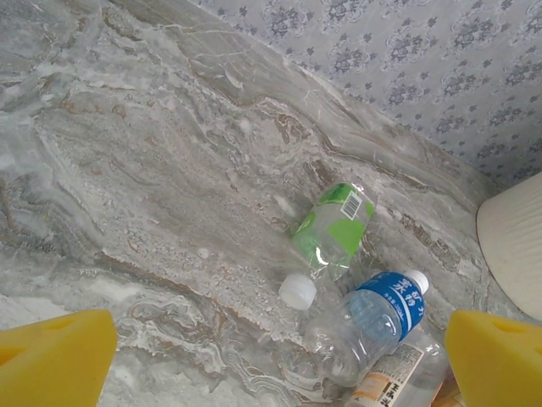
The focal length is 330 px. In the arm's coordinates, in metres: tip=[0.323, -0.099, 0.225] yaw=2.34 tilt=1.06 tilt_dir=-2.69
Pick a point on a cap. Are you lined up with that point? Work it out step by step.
Cap: pixel (298, 288)
Where the gripper would land if lowered straight down: (147, 371)
Gap right in the picture ≈ 0.110 m
Gap up in the picture ≈ 0.069 m
Picture right, in the arm's axes = (cos(yaw), sin(yaw)) = (cos(2.34), sin(2.34)) = (-0.696, 0.718)
Picture up, in the arm's axes = (-sin(yaw), cos(yaw)) = (-0.718, -0.696)
Move = gap right × picture right + gap up × picture up = 0.110 × (-0.696, 0.718) + 0.069 × (-0.718, -0.696) = (-0.126, 0.031) m
Target = tip + move = (0.323, -0.099) + (-0.126, 0.031) = (0.197, -0.068) m
Distance to move = √((-0.126)² + 0.031²) = 0.130 m
Lined up (within 0.02 m)? 0.130 ≥ 0.02, so no
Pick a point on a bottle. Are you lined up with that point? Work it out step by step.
Bottle: pixel (349, 337)
Where the gripper would land if lowered straight down: (147, 371)
Gap right in the picture ≈ 0.190 m
Gap up in the picture ≈ 0.038 m
Picture right, in the arm's axes = (cos(yaw), sin(yaw)) = (cos(2.34), sin(2.34)) = (-0.696, 0.718)
Picture up, in the arm's axes = (-sin(yaw), cos(yaw)) = (-0.718, -0.696)
Move = gap right × picture right + gap up × picture up = 0.190 × (-0.696, 0.718) + 0.038 × (-0.718, -0.696) = (-0.160, 0.110) m
Target = tip + move = (0.323, -0.099) + (-0.160, 0.110) = (0.163, 0.011) m
Distance to move = √((-0.160)² + 0.110²) = 0.194 m
Lined up (within 0.02 m)? 0.194 ≥ 0.02, so no
